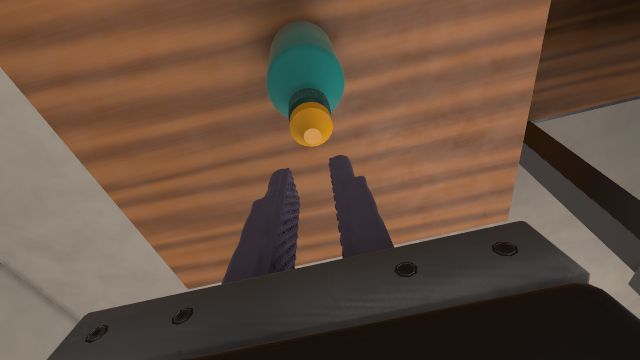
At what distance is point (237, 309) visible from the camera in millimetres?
68

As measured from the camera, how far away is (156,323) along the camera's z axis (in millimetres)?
70

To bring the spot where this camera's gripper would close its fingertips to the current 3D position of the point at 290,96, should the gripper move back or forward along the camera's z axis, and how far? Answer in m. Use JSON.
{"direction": "forward", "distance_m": 0.069}

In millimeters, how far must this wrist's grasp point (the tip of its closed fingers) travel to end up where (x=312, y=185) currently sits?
300

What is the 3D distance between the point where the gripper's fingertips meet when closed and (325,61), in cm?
12.5

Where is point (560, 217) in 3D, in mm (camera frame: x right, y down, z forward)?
(1300, 203, 1696)

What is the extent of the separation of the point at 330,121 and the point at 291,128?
0.027 meters

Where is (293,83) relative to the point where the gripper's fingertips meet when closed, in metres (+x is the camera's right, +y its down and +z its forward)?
(-0.018, -0.078, 0.067)

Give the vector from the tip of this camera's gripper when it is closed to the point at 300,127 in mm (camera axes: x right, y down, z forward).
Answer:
(-10, -36, 25)

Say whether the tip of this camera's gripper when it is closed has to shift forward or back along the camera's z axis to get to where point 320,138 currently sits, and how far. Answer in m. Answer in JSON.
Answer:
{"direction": "forward", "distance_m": 0.025}

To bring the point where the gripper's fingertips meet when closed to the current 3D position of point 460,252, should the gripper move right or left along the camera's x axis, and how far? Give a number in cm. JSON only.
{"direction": "right", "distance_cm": 3.4}

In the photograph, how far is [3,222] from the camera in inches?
55.19

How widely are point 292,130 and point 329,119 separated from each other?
27mm

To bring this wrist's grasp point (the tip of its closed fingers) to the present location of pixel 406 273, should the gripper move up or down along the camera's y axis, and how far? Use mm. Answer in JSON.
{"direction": "down", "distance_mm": 19}

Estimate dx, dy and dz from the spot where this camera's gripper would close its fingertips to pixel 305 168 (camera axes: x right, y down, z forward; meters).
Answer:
(-0.018, -0.018, 0.280)

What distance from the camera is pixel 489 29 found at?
0.369 meters

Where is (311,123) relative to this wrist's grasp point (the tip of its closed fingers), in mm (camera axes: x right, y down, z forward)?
(-2, -38, 22)

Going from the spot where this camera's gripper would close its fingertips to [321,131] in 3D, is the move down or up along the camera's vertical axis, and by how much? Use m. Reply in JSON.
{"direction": "up", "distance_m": 0.033}

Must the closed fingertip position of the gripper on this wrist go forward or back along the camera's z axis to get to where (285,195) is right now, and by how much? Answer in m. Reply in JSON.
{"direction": "back", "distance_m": 0.036}

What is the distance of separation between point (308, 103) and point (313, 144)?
28 mm
